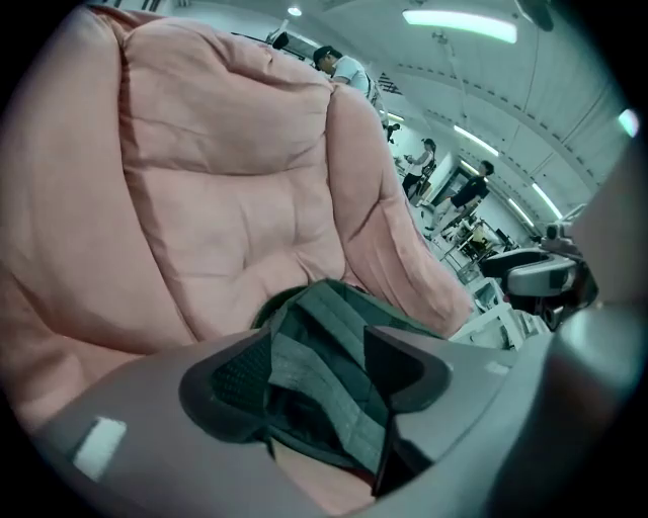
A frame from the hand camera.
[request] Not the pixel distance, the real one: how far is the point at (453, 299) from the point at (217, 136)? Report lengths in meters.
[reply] approximately 0.537 metres
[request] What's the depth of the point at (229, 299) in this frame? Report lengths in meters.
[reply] approximately 0.187 metres
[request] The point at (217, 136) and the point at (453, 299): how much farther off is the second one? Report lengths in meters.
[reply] approximately 0.168 metres
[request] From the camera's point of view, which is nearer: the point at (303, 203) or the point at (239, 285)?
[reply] the point at (239, 285)
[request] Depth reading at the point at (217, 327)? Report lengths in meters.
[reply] approximately 0.164 metres
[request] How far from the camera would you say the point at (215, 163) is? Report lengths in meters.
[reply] approximately 0.150 metres
